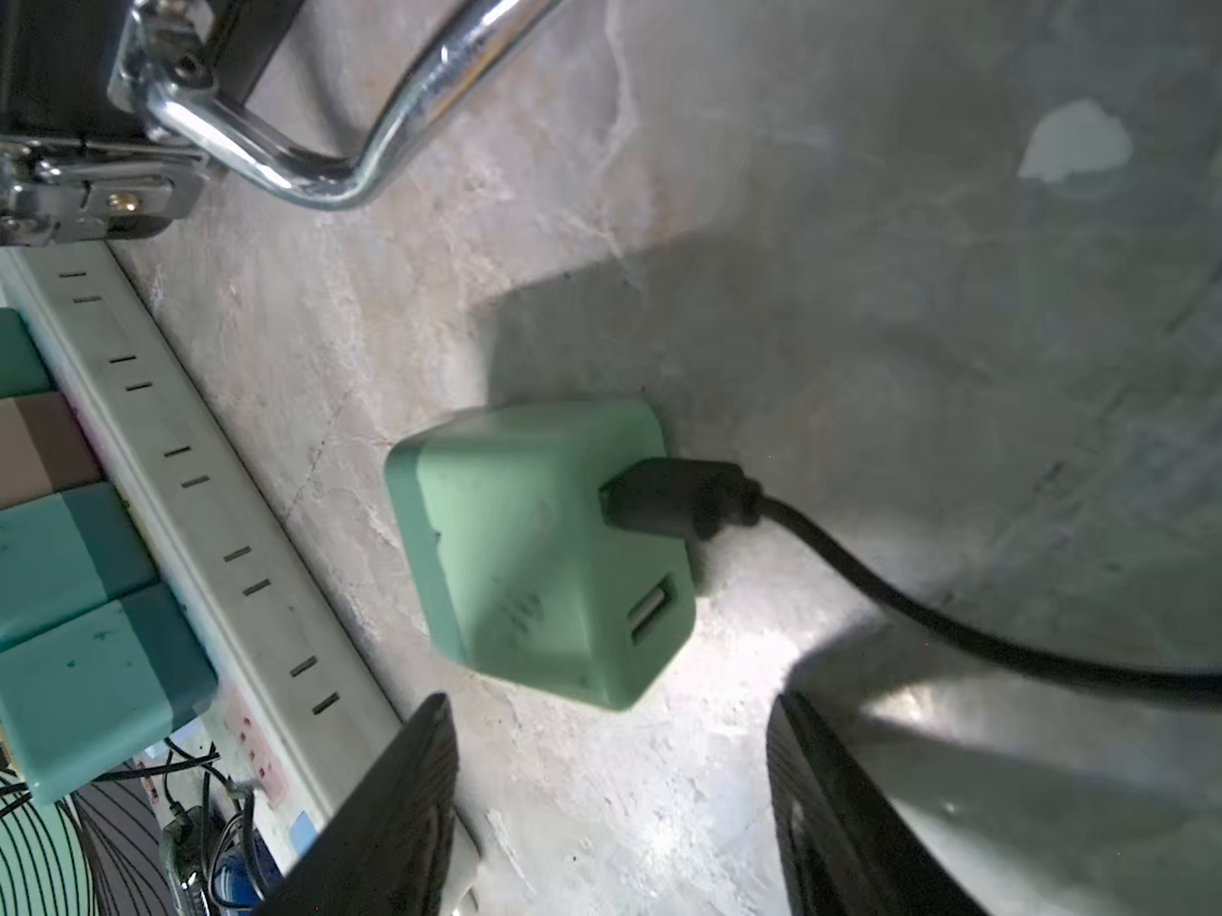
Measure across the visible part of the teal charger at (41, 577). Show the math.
Actual size ≈ 4.1 cm
Opposite edges: (9, 509), (63, 622)
Size in the image = sqrt((63 - 9)^2 + (622 - 509)^2) = 125 px
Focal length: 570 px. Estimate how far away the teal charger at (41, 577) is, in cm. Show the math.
Distance = focal length * actual size / size in the image = 570 * 4.1 / 125 = 18.7 cm
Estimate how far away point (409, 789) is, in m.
0.08
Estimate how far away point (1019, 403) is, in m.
0.07
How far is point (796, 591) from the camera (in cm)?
9.1
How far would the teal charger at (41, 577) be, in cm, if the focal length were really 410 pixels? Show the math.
Distance = focal length * actual size / size in the image = 410 * 4.1 / 125 = 13.4 cm
